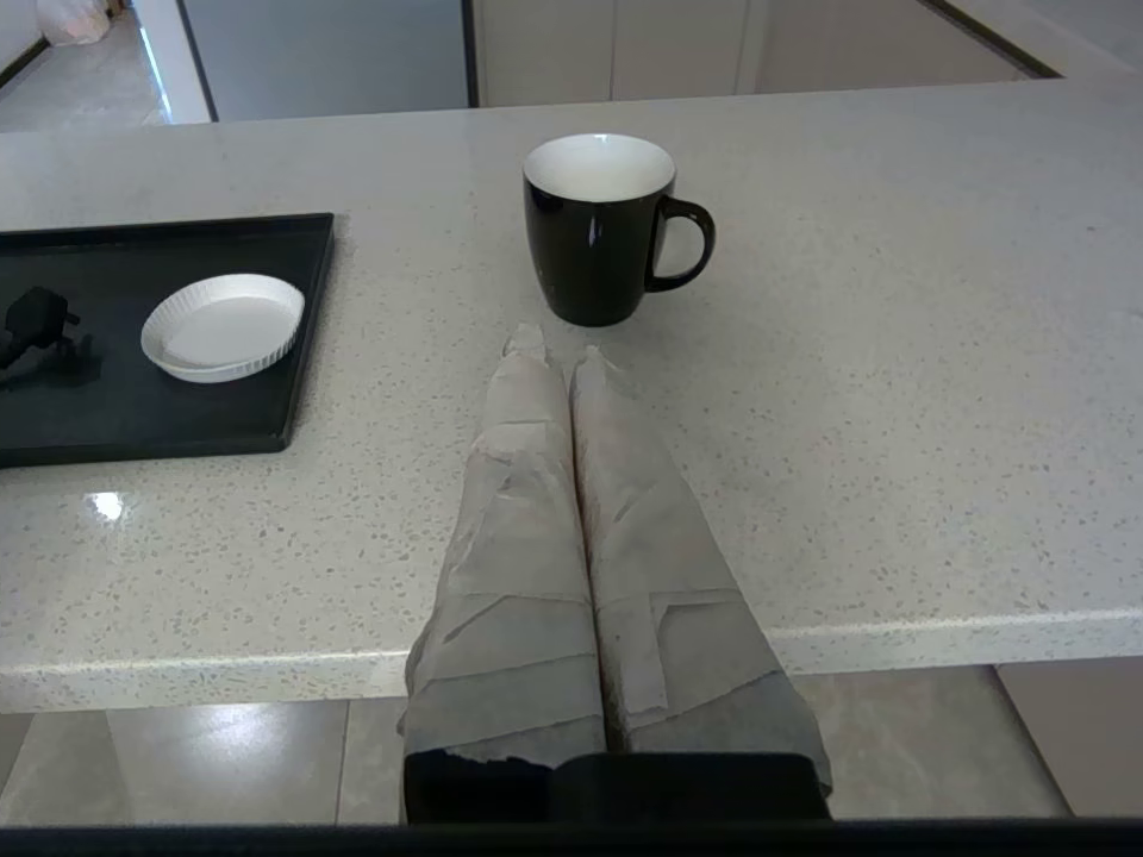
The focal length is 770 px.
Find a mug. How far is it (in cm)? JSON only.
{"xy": [603, 226], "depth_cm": 42.6}
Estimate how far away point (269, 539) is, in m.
0.378
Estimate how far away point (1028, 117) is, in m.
0.689
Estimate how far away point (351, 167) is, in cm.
63.9
